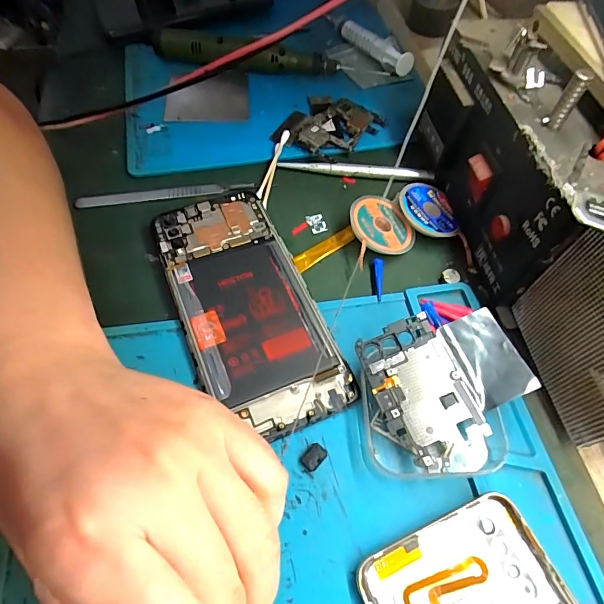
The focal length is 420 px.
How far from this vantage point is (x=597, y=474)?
8.07 inches

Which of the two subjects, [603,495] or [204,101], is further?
[204,101]

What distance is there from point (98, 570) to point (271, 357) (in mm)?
121

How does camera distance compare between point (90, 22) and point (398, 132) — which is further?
point (90, 22)

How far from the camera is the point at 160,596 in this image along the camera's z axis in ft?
0.367

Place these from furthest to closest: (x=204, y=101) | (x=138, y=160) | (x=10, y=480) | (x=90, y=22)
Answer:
(x=90, y=22) > (x=204, y=101) > (x=138, y=160) > (x=10, y=480)

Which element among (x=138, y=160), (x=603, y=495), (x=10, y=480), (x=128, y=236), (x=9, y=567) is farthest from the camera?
(x=138, y=160)

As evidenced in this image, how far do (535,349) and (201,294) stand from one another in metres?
0.185

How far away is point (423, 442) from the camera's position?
191mm

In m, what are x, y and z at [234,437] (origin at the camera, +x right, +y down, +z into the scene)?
(-0.025, 0.051, 0.157)

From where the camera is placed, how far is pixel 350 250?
0.891 feet

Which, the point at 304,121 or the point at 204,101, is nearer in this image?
the point at 304,121

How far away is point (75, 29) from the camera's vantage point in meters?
0.711

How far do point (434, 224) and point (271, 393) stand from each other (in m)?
0.149

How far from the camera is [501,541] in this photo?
7.03 inches

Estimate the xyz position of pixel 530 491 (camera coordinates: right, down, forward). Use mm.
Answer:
(107, 89, 195)

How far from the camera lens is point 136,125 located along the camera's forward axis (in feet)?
1.051

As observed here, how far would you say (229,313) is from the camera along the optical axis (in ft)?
0.751

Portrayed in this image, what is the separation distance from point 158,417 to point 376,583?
0.114m

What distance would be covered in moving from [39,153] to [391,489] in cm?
26.5

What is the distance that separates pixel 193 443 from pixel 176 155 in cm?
23.4

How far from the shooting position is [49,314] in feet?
0.599

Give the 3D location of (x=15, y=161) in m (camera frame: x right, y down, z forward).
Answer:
(-0.153, -0.075, 0.223)
